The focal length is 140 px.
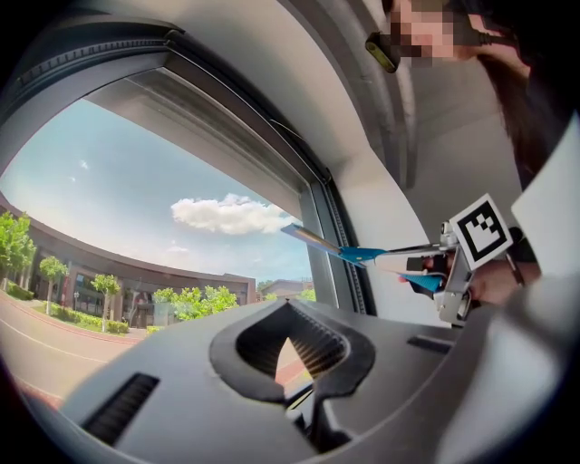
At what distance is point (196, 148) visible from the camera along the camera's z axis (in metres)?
0.33

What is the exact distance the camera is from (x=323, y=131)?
50.9 centimetres

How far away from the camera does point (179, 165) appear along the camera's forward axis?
0.29 metres

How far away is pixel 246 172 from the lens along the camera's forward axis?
1.533 feet

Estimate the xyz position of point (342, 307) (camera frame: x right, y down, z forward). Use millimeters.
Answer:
(191, 267, 423)

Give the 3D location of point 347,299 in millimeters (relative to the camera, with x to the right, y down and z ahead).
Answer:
(208, 236, 422)

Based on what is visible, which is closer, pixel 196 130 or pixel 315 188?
pixel 196 130

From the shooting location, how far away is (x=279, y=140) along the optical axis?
0.43 meters

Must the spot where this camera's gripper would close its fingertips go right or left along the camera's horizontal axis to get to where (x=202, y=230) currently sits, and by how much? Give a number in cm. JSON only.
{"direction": "left", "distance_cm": 23.1}

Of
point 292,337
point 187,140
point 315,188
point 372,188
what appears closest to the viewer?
point 292,337

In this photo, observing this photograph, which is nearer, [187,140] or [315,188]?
[187,140]

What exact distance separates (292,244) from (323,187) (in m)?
0.32

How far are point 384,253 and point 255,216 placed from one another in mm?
390

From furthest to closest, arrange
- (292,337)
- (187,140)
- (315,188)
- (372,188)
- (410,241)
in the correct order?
(315,188), (372,188), (410,241), (187,140), (292,337)

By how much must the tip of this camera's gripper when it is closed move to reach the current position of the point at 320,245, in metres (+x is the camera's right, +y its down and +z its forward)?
(0.037, -0.035, 0.076)

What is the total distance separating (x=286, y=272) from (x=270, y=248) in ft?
0.36

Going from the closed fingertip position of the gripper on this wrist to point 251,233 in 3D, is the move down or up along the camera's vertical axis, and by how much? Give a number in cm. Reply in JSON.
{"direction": "up", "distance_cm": 4.8}

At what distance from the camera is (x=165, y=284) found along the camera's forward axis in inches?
9.00

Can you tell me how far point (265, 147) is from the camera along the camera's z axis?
0.48 meters

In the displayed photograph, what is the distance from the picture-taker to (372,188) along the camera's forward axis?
529mm

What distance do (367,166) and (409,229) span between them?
35.6 centimetres

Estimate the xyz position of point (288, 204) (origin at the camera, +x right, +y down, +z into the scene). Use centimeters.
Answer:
(0.4, -12.6, 61.3)

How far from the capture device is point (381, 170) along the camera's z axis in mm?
516

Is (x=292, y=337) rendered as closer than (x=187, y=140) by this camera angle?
Yes

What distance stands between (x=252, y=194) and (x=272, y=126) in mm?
237

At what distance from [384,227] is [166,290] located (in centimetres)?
69.9

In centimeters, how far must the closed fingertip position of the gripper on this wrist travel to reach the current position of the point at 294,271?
41.7
